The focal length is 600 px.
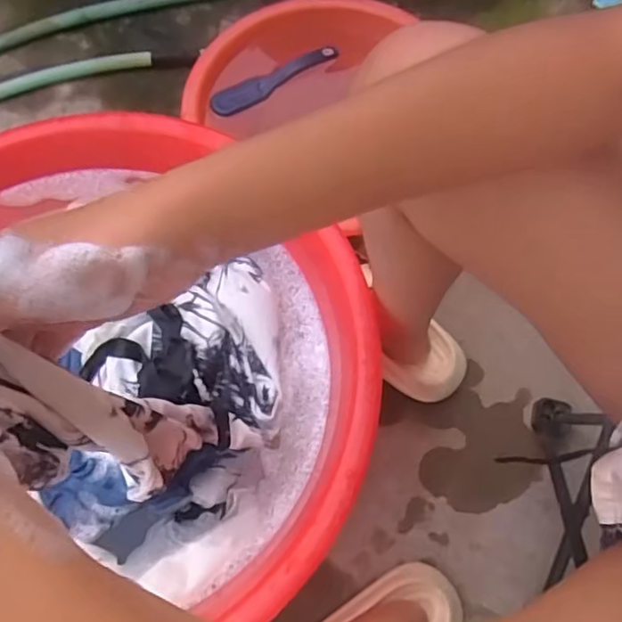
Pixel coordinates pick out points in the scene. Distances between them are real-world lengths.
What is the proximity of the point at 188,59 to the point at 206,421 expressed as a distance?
0.61 metres

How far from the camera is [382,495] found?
699 millimetres

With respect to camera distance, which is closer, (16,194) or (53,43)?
(16,194)

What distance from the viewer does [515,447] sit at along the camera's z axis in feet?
2.35

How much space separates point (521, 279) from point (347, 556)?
1.390ft

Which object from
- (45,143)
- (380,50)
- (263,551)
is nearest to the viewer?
(380,50)

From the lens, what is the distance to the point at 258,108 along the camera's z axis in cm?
79.4

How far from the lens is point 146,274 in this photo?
0.23 metres

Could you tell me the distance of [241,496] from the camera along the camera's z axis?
0.61 metres

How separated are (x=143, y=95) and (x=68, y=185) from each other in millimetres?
278

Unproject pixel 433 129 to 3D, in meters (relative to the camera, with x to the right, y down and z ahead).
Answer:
(0.054, -0.080, 0.264)

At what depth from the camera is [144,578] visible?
57.1 cm

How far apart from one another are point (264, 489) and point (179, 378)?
14.2cm

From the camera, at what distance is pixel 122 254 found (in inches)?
8.63

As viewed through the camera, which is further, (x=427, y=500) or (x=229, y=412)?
(x=427, y=500)

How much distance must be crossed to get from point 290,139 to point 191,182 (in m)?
0.04

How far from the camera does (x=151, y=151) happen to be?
687 millimetres

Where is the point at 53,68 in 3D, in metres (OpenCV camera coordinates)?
(-0.384, -0.363, 0.891)

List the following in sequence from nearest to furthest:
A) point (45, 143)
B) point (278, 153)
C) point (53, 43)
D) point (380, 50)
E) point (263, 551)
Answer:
point (278, 153), point (380, 50), point (263, 551), point (45, 143), point (53, 43)

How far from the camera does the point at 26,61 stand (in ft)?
3.00

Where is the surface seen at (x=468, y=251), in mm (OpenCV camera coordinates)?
(101, -38, 384)

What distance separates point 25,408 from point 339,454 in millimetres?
320

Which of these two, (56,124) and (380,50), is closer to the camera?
(380,50)
